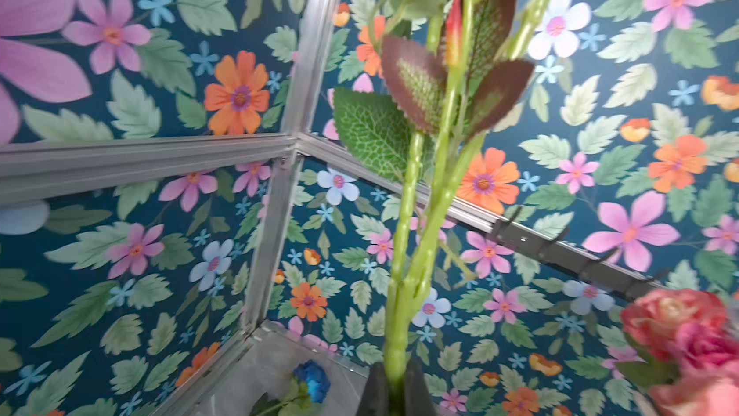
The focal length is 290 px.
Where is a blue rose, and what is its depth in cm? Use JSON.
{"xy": [308, 372], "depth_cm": 52.2}
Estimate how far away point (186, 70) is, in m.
0.326
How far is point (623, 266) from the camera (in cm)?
50.5
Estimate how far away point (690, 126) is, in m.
0.436
